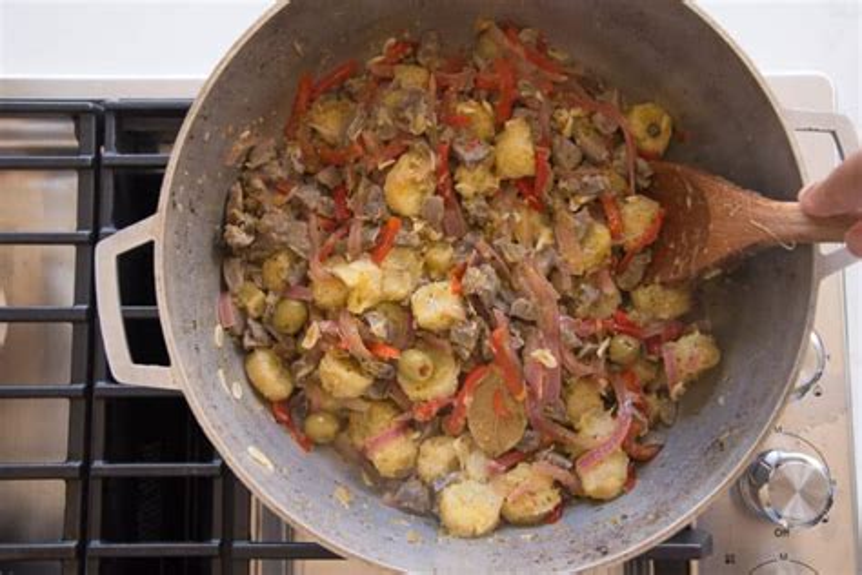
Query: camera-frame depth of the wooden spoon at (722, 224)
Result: 72.1cm
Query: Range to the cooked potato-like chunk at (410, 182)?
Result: 76.0cm
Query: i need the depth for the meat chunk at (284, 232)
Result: 75.9cm
